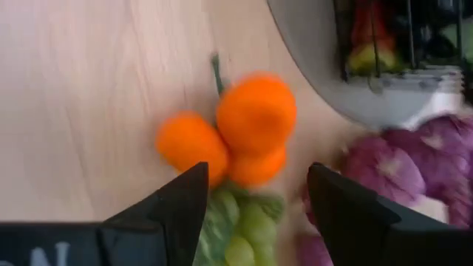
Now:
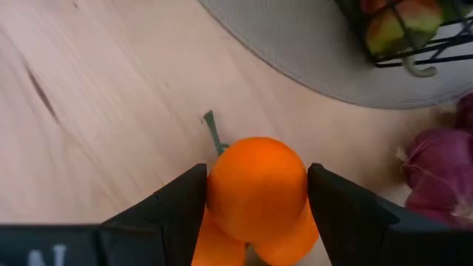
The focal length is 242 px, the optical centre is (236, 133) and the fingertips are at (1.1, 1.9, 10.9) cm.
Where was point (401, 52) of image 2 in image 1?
[369, 72]
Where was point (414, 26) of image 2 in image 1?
[382, 58]
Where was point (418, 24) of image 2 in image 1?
[383, 58]
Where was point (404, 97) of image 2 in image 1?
[355, 111]
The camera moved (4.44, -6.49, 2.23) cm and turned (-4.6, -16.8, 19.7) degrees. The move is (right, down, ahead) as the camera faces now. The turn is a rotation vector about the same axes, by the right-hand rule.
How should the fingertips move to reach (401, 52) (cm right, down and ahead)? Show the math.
In image 1: (369, 72)
Lens distortion: small
Without the rotation = (369, 72) rotated by (4.6, 16.8, -19.7) degrees = (445, -33)
Shift in y = -33 - 52 = -85 px
Pixels from centre = -33 - 133 = -166 px
Depth = (focal length * move down - pixels from centre * move ahead) / shift = (242 * (-6.49) - (-166) * 2.23) / (-85) = (-1570.58 - (-370.18)) / (-85) = -1200.4 / (-85) = 14.1 cm
Right of the camera: about 9.8 cm
Down from the camera: about -4.8 cm
Offset = (right, down, depth) - fingertips = (9.8, -4.8, 14.1) - (1.1, 1.9, 10.9) = (8.7, -6.7, 3.2) cm
Between the fingers? no
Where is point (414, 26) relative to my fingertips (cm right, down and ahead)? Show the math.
In image 1: (382, 58)
Lens distortion: small
Without the rotation = (382, 58) rotated by (4.6, 16.8, -19.7) degrees = (459, -60)
Shift in y = -60 - 26 = -86 px
Pixels from centre = -60 - 133 = -193 px
Depth = (focal length * move down - pixels from centre * move ahead) / shift = (242 * (-6.49) - (-193) * 2.23) / (-86) = (-1570.58 - (-430.39)) / (-86) = -1140.19 / (-86) = 13.3 cm
Right of the camera: about 10.0 cm
Down from the camera: about -6.0 cm
Offset = (right, down, depth) - fingertips = (10.0, -6.0, 13.3) - (1.1, 1.9, 10.9) = (8.9, -7.9, 2.4) cm
Between the fingers? no
